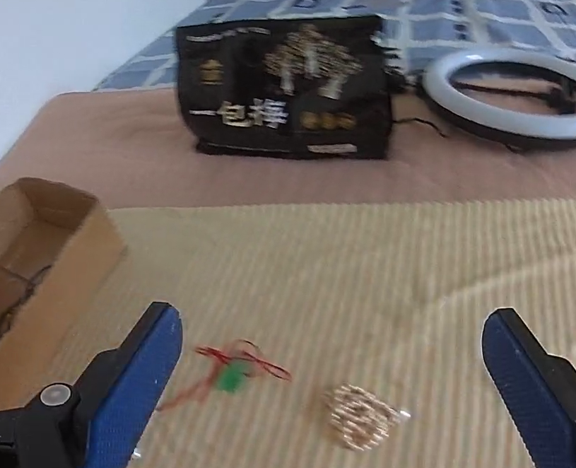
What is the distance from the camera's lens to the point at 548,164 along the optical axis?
389mm

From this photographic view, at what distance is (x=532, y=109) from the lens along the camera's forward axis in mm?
458

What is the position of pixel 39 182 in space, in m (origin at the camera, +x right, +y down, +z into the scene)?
(-0.273, -0.049, 0.418)

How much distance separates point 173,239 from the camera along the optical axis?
1.354 feet

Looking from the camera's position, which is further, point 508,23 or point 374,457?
point 508,23

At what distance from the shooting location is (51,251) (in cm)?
42.2

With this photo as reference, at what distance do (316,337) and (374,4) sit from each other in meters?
0.81

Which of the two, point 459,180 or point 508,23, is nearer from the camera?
point 459,180

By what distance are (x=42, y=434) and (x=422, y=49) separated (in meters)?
0.73

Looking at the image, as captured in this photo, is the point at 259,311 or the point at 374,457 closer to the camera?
the point at 374,457

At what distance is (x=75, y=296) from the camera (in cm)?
35.6

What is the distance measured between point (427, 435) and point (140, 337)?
0.21 m

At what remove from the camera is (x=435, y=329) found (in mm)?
294

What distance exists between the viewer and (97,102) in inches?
26.54

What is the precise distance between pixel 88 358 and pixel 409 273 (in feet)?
0.90

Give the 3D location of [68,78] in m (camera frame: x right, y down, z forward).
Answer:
(-0.442, -0.293, 0.746)

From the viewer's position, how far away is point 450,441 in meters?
0.24
